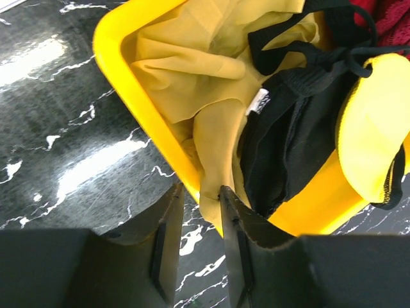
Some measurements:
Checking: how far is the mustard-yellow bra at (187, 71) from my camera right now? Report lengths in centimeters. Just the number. 13.4
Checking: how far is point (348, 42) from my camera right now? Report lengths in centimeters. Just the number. 19.0
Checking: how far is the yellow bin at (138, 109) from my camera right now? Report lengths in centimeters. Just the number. 13.6
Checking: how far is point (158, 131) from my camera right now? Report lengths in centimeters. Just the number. 14.5
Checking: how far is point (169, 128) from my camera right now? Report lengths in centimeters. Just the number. 14.9
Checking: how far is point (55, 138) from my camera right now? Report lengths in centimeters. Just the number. 18.3
